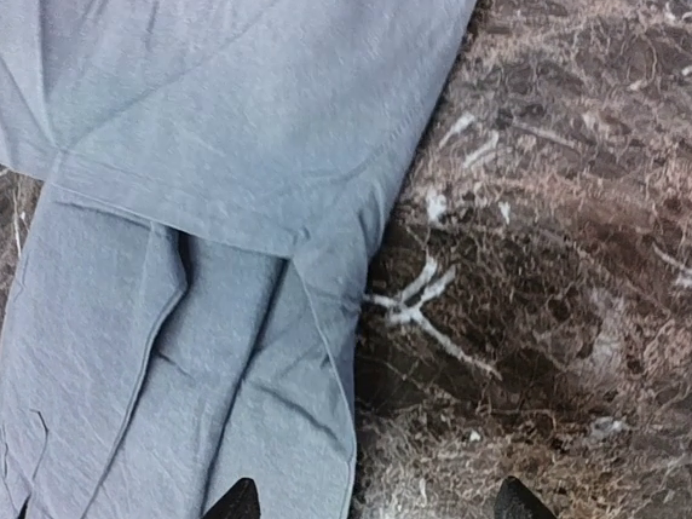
How far forward until the jaws are level with the cloth near (221, 144)? Tell me briefly. -> 15.5 centimetres along the approach axis.
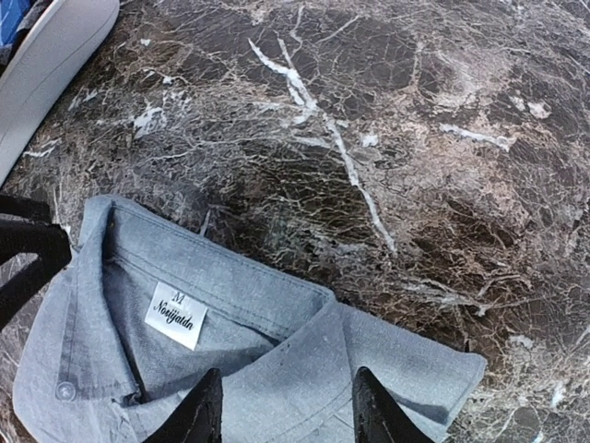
How far forward until the jaws are level with the grey cloth near (101, 377)? Tell me briefly. -> 2.4 centimetres along the approach axis.
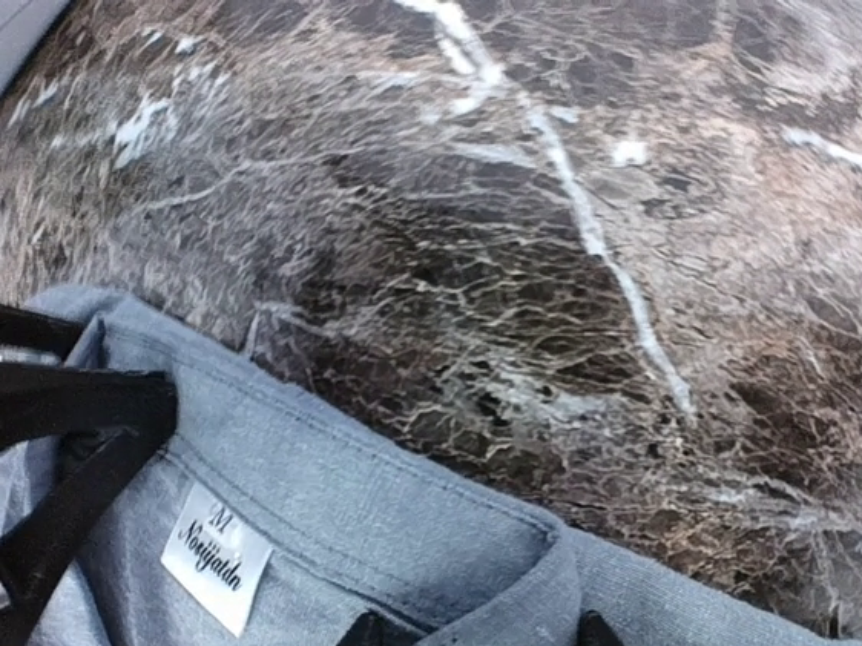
How far forward until the jaws are level with the grey cloth near (482, 582)? Tell me briefly. -> 0.6 centimetres along the approach axis.
